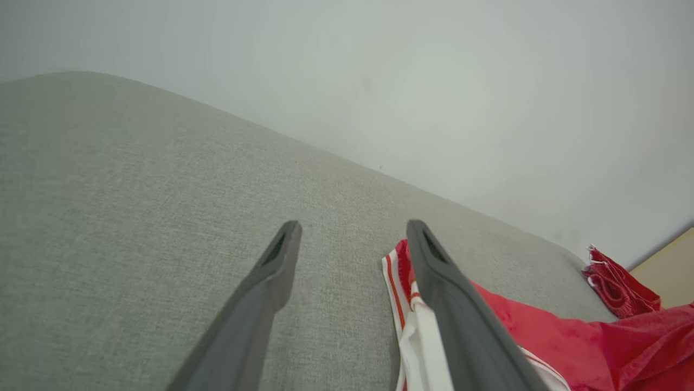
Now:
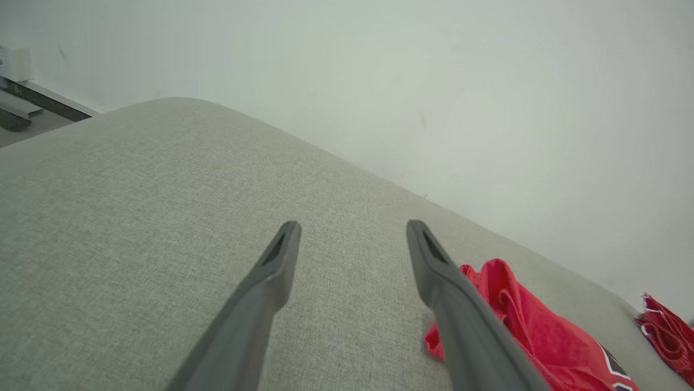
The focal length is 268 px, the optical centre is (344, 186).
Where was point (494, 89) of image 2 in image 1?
[440, 51]
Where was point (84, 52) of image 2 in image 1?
out of view
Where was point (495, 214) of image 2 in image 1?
[450, 181]
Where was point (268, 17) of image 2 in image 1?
out of view
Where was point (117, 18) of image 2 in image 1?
out of view
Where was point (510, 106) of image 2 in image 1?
[457, 69]
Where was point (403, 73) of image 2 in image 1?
[343, 36]
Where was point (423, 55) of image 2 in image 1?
[363, 15]
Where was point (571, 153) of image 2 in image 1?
[518, 114]
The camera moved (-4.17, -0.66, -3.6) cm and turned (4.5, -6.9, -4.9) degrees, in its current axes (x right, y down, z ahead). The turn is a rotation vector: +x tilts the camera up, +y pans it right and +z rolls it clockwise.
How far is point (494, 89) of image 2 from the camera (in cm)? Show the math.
Match in image 1: (440, 51)
Lens distortion: small
Corrected for the turn = (440, 51) rotated by (-4.5, 6.9, 4.9) degrees = (485, 80)
Disparity in x = 485 - 494 = -9 px, too small to triangulate
Depth ≈ 60.0 cm
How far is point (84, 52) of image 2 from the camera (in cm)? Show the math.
Match in image 1: out of view, so can't triangulate
Depth ≈ 65.1 cm
